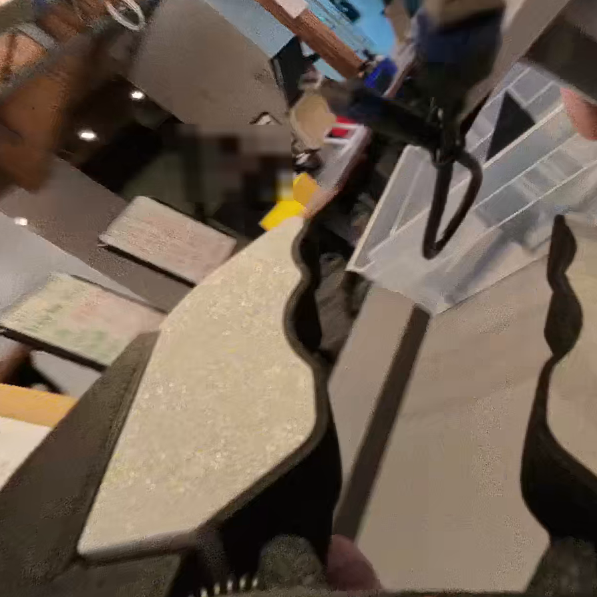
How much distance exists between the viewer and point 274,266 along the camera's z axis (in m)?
0.109

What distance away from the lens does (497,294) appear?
17.51 inches

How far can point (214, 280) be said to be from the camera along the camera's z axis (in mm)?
109

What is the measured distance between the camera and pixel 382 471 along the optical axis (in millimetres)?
449

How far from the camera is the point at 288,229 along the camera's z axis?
0.393ft

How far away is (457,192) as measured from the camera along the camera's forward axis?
38.8cm

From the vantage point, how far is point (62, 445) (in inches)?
3.24

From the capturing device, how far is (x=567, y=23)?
0.432 feet
